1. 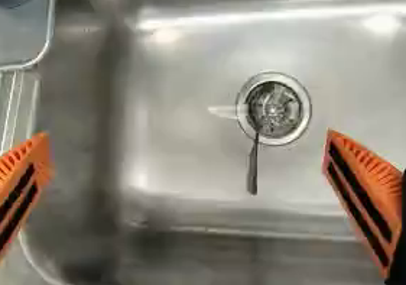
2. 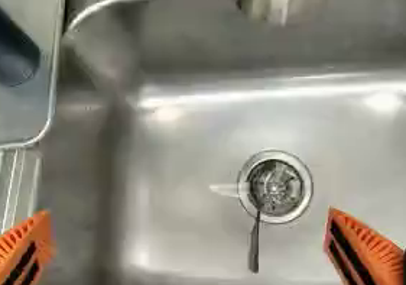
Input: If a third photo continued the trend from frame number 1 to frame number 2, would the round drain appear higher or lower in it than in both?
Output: lower
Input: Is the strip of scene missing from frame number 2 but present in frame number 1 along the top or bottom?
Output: bottom
